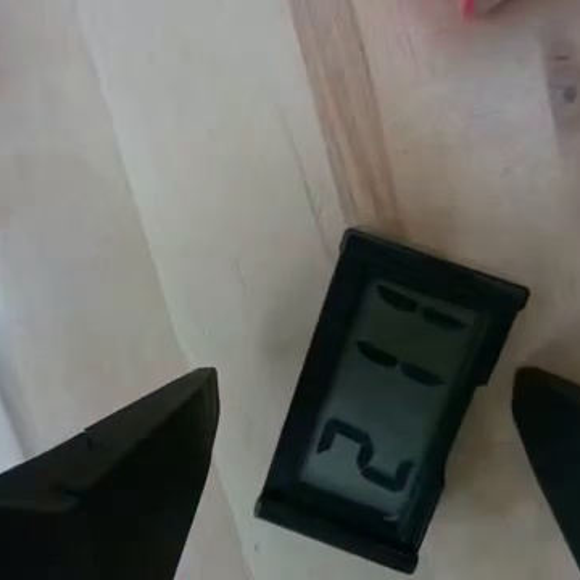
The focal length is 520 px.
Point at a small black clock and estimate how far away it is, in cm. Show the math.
Pixel: (418, 316)
Edge pixels: (339, 546), (438, 260)
Size in pixels = sqrt((438 - 339)^2 + (546 - 260)^2) = 303 px
Actual size: about 5.6 cm
Distance = focal length * actual size / size in pixels = 520 * 5.6 / 303 = 9.6 cm
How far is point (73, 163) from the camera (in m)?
0.107
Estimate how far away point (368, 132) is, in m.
0.098
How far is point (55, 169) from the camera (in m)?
0.108
